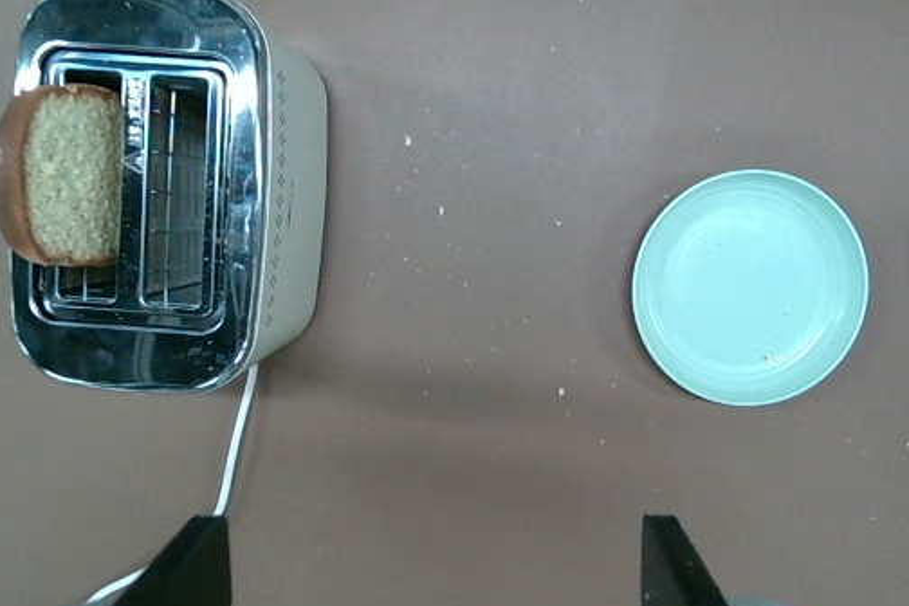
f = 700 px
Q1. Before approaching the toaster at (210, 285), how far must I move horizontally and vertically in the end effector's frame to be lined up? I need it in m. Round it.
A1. 0.15 m left, then 0.03 m up.

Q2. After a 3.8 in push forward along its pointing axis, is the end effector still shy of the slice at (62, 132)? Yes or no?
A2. Yes.

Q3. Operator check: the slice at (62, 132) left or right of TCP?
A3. Left.

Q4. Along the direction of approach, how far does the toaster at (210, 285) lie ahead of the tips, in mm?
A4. 261 mm.

